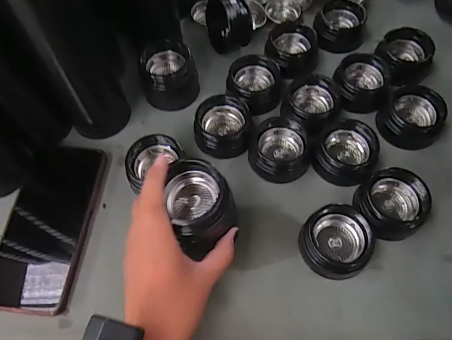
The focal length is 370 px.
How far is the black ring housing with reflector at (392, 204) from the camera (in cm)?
35.2
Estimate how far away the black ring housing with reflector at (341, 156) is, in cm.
37.4
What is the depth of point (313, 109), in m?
0.390
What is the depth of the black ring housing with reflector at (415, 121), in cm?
39.2
